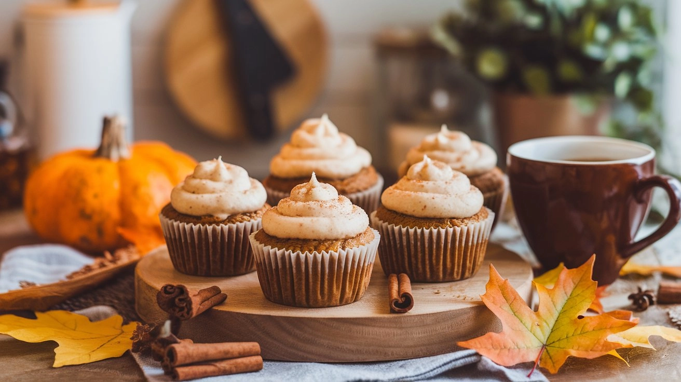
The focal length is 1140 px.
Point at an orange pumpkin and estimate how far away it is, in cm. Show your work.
Position in the image: (104, 192)
Endpoints: (26, 216), (195, 162)
Size in the image = sqrt((195 - 26)^2 + (216 - 162)^2) = 177 px
Physical size ≈ 13.3 cm
Distance = focal length * physical size / size in the image = 1140 * 13.3 / 177 = 85.7 cm
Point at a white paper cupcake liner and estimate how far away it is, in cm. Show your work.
Position in the image: (314, 274)
Endpoints: (258, 275), (370, 272)
Size in the image = sqrt((370 - 258)^2 + (275 - 272)^2) = 112 px
Physical size ≈ 6.3 cm
Distance = focal length * physical size / size in the image = 1140 * 6.3 / 112 = 64.1 cm
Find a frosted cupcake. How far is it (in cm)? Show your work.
Position in the image: (314, 249)
Endpoints: (288, 305), (340, 196)
Size in the image = sqrt((340 - 288)^2 + (305 - 196)^2) = 121 px
Physical size ≈ 6.8 cm
Distance = focal length * physical size / size in the image = 1140 * 6.8 / 121 = 64.1 cm
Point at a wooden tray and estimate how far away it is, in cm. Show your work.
Position in the image: (336, 323)
Endpoints: (137, 312), (527, 298)
Size in the image = sqrt((527 - 137)^2 + (312 - 298)^2) = 390 px
Physical size ≈ 21.7 cm
Distance = focal length * physical size / size in the image = 1140 * 21.7 / 390 = 63.4 cm
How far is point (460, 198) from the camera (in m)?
0.68
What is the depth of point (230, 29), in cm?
115.0
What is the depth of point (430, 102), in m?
1.14
